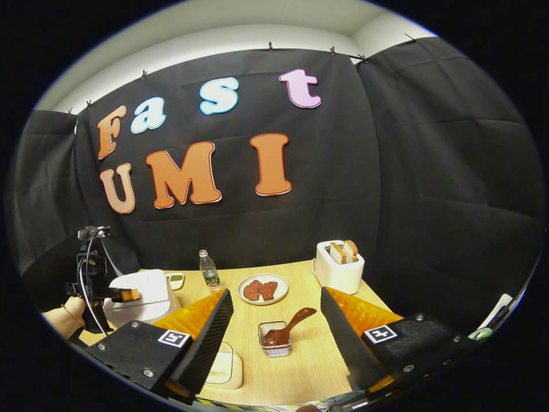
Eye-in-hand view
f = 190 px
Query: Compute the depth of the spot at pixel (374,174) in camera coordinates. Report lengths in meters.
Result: 0.826 meters
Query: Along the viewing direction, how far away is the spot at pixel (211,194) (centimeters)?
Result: 78.6 centimeters
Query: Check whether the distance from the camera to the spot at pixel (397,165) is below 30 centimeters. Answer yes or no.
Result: No
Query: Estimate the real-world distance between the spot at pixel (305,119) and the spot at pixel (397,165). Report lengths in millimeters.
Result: 494 millimeters
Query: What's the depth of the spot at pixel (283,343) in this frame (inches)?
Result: 11.6 inches
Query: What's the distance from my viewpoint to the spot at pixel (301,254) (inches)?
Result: 35.3 inches
